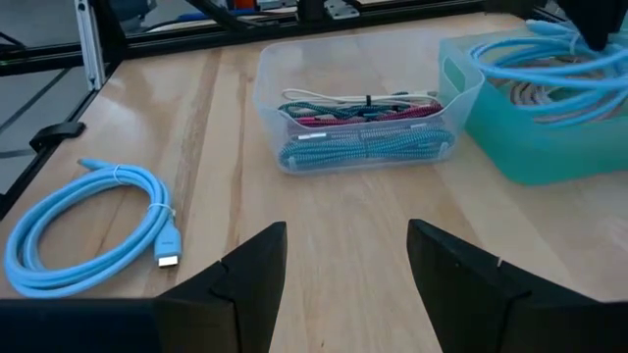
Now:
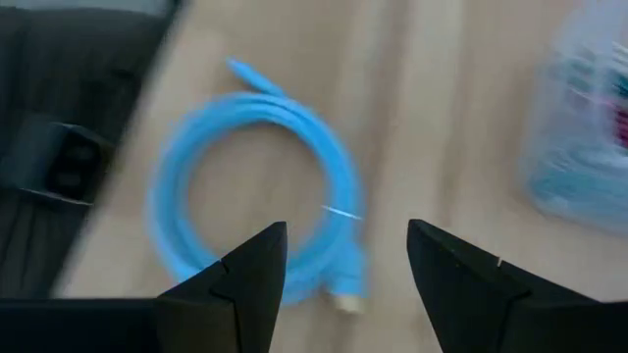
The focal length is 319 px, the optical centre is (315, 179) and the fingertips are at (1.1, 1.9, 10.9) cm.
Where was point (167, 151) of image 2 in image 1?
[30, 212]
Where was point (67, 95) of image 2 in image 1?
out of view
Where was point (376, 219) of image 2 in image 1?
[189, 212]
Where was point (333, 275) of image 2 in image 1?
[155, 244]
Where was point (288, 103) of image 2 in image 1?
[124, 166]
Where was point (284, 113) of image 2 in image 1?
[121, 171]
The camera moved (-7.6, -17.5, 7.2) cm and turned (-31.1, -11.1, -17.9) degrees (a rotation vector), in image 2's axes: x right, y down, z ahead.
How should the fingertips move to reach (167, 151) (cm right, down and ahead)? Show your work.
Match in image 1: (30, 212)
Lens distortion: small
Without the rotation = (30, 212) rotated by (31.1, 11.1, 17.9) degrees = (121, -47)
Disparity in y = -47 - 151 = -198 px
Pixels from centre = -47 - 179 = -226 px
Depth = (focal length * move down - pixels from centre * move ahead) / disparity = (319 * (-17.5) - (-226) * 7.2) / (-198) = (-5582.5 - (-1627.2)) / (-198) = -3955.3 / (-198) = 20.0 cm
Right of the camera = (x - centre x) * depth / focal length = (167 - 315) * 20.0 / 319 = -9.3 cm
Down from the camera = (y - centre y) * depth / focal length = (151 - 179) * 20.0 / 319 = -1.8 cm
Offset = (right, down, depth) - fingertips = (-9.3, -1.8, 20.0) - (1.1, 1.9, 10.9) = (-10.4, -3.7, 9.1) cm
If I closed now, would that point be between the fingertips? no
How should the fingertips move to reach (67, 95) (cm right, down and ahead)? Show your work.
Match in image 1: out of view, so can't triangulate
Depth ~ 22.7 cm
Right of the camera ~ -17.9 cm
Down from the camera ~ -6.1 cm
Offset = (right, down, depth) - fingertips = (-17.9, -6.1, 22.7) - (1.1, 1.9, 10.9) = (-19.0, -8.0, 11.8) cm
If I closed now, would that point be between the fingertips? no
